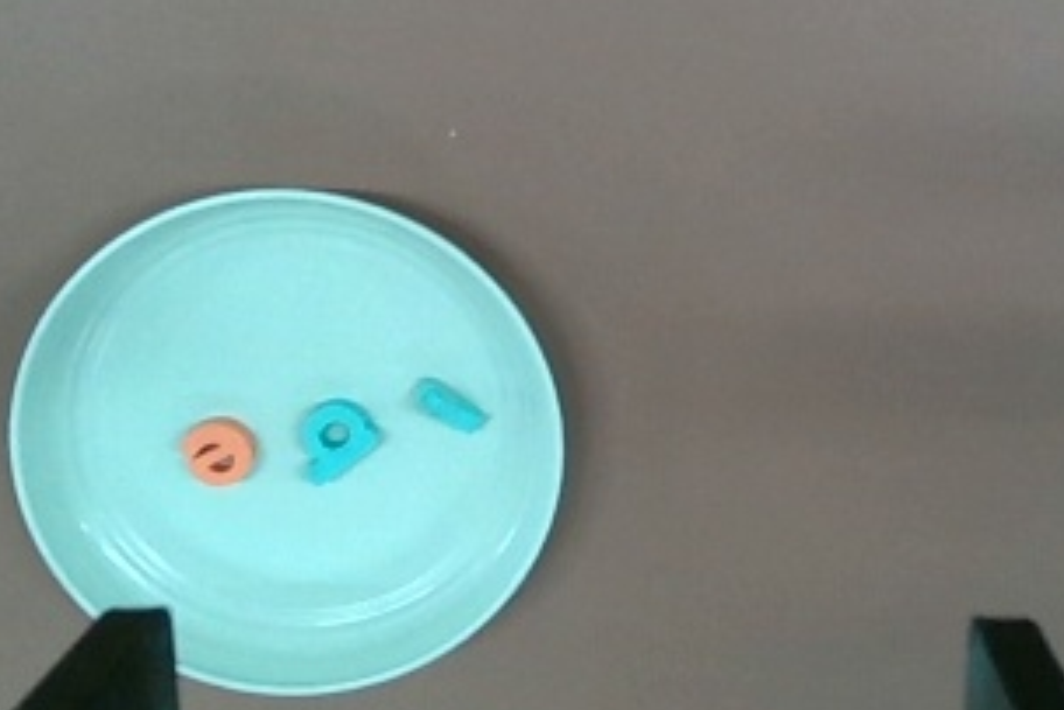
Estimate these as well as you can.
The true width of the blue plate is 19.8 cm.
